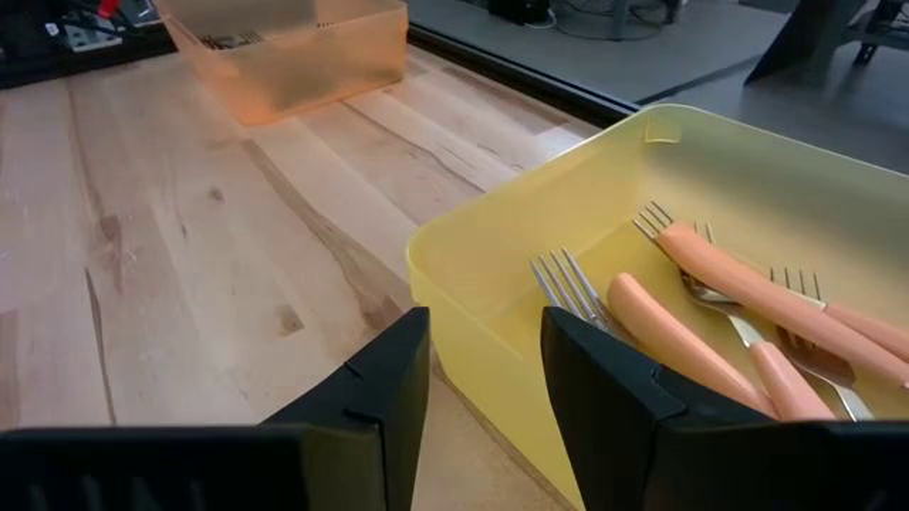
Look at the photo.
<question>Robot hand: nearer to the yellow tray at (469, 263) or to the orange-handled forks at (767, 297)?</question>
<answer>yellow tray</answer>
